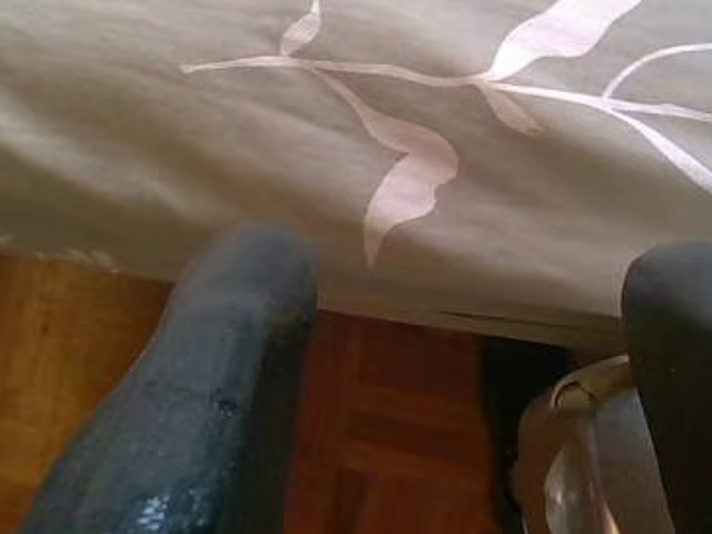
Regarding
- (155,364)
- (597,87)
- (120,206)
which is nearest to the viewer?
(155,364)

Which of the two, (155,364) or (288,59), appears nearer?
(155,364)

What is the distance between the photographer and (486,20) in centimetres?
24.0

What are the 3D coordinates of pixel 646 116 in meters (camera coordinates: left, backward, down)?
(-0.089, -0.236, -0.046)

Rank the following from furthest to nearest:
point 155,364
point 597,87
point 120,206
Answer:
1. point 120,206
2. point 597,87
3. point 155,364

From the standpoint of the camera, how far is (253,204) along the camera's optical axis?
0.888 ft

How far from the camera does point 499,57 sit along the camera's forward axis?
24.1 cm

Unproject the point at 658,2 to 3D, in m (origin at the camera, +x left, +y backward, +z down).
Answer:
(-0.092, -0.233, -0.081)

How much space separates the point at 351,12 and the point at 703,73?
111mm

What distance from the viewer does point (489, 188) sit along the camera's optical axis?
254mm

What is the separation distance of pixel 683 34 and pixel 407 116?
0.089 metres

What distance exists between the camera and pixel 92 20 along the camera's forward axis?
25.3 centimetres

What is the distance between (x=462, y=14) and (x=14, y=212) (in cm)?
17.8

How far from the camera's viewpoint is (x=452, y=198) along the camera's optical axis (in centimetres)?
25.8

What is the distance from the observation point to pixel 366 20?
245mm

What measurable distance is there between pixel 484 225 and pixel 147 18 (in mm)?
127

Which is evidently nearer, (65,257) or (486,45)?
(486,45)

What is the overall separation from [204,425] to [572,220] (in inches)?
8.16

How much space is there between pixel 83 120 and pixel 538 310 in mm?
167

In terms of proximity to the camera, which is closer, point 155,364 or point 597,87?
point 155,364

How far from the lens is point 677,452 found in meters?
0.088

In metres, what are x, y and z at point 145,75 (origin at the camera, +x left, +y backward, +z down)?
(0.068, -0.256, -0.062)

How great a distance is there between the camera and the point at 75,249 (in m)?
0.308
